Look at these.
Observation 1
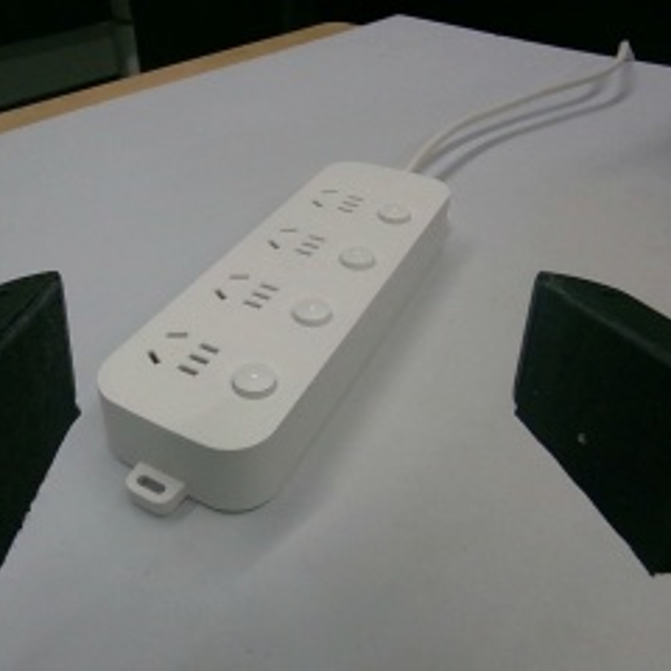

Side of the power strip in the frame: left.
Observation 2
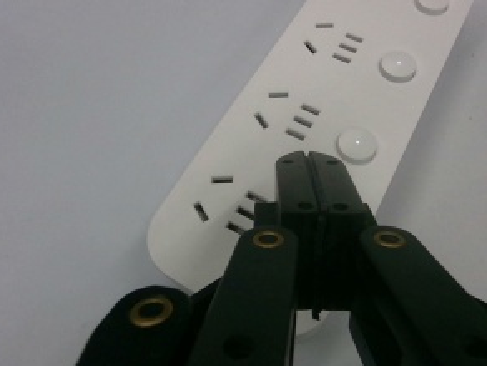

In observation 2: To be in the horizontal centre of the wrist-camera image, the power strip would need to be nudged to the left.
